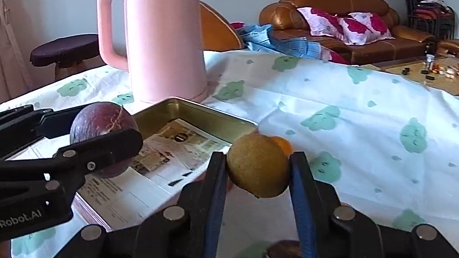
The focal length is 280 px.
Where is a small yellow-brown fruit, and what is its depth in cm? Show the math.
Pixel: (258, 168)
Edge pixels: (245, 190), (273, 141)
Size in pixels = sqrt((273 - 245)^2 + (190 - 141)^2) = 56 px
Physical size ≈ 2.3 cm
Distance from the camera = focal length * physical size / size in pixels = 280 * 2.3 / 56 = 11.5 cm
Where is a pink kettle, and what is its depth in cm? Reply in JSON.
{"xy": [163, 62], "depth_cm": 42.2}
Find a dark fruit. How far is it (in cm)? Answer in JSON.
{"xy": [98, 119], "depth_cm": 15.1}
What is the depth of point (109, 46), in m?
0.443
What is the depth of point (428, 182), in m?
0.270
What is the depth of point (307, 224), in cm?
7.8
